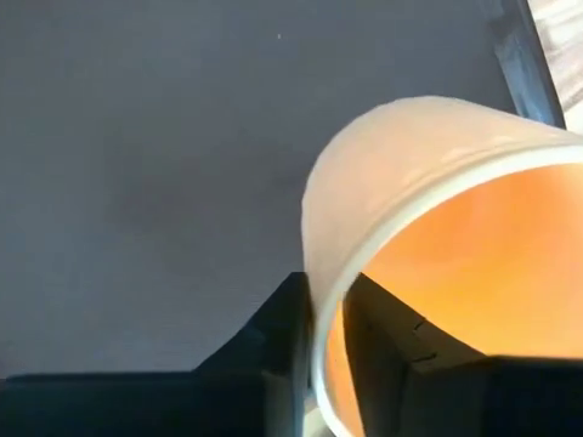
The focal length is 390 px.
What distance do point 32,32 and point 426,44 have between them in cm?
25.2

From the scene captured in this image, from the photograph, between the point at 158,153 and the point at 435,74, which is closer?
the point at 158,153

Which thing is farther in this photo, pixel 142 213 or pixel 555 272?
pixel 142 213

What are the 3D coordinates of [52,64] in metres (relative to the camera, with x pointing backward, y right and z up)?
(-0.213, -0.132, 0.085)

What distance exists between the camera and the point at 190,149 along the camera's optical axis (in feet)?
0.808

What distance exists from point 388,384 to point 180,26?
9.12 inches

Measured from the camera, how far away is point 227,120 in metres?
0.250

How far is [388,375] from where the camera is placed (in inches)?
2.63

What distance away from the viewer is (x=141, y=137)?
235 millimetres

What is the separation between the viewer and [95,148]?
0.228 meters

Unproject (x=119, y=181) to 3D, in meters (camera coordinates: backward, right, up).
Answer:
(-0.236, -0.105, 0.023)

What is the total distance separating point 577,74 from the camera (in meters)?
0.339

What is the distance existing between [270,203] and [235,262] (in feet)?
0.157

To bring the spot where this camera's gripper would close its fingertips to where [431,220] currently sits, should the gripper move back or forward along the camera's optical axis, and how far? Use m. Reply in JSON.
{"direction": "forward", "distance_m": 0.045}

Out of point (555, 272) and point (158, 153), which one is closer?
point (555, 272)

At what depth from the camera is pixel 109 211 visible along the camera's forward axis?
0.238 m

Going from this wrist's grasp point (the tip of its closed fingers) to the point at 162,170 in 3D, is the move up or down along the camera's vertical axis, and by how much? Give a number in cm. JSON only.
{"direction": "up", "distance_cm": 4.9}

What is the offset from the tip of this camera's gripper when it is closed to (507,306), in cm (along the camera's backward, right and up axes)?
(-3.2, 6.9, -1.3)

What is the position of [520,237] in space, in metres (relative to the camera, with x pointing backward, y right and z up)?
(-0.144, 0.084, -0.007)

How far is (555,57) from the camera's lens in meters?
0.327

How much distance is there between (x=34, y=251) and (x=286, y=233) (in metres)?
0.157

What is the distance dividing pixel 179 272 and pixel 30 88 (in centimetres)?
13.6

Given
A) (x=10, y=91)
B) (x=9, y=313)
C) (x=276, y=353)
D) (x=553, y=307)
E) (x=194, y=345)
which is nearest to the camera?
(x=276, y=353)

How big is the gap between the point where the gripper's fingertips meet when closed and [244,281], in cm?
17.4

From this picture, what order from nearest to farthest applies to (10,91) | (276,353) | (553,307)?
(276,353) → (553,307) → (10,91)

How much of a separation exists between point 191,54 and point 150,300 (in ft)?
0.520

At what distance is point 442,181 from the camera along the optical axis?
0.076m
